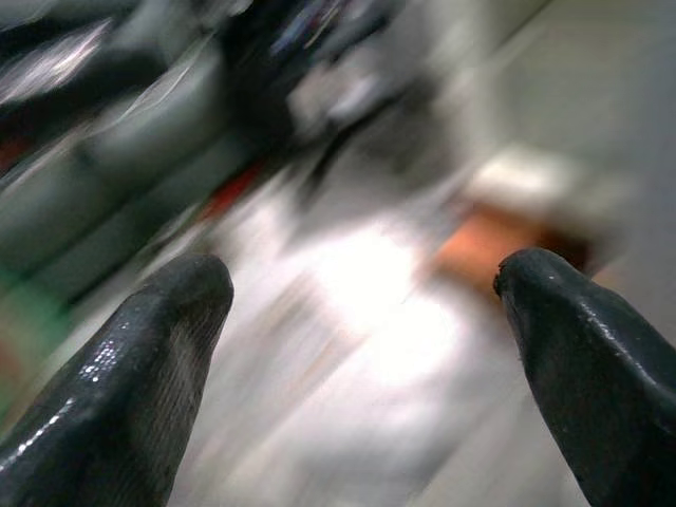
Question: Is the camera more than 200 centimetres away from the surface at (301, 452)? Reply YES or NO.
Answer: NO

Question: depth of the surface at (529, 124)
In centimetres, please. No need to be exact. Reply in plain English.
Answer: The depth of the surface at (529, 124) is 79 centimetres.

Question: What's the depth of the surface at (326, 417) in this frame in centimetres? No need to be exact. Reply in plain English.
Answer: The depth of the surface at (326, 417) is 86 centimetres.

